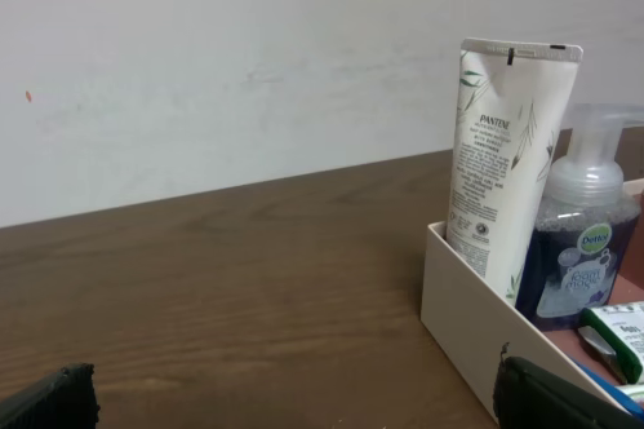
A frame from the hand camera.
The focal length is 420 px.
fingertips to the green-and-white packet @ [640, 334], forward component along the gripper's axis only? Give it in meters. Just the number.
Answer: 0.145
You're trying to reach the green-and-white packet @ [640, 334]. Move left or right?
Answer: right
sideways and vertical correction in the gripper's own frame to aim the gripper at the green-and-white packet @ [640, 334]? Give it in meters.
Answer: 0.232 to the right and 0.106 down
